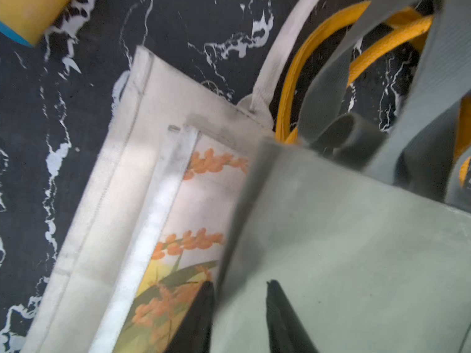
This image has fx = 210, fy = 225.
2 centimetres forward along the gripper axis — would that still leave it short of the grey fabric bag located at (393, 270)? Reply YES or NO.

YES.

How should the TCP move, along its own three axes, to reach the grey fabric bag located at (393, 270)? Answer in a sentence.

Measured from the fingertips in the tool frame, the grey fabric bag located at (393, 270) lies 10.5 centimetres to the right, 3.2 centimetres down and 3.8 centimetres forward.

